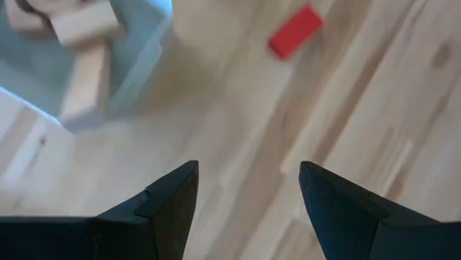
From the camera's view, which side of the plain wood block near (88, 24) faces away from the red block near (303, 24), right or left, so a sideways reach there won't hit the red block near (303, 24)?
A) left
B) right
A
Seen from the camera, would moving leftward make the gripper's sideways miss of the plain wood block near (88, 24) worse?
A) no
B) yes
A
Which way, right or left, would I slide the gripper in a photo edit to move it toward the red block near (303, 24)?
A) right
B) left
A
